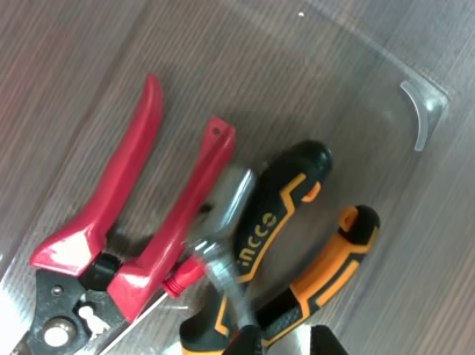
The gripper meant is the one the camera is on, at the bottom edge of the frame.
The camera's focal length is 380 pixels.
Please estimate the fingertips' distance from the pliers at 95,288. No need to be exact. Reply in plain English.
4 inches away.

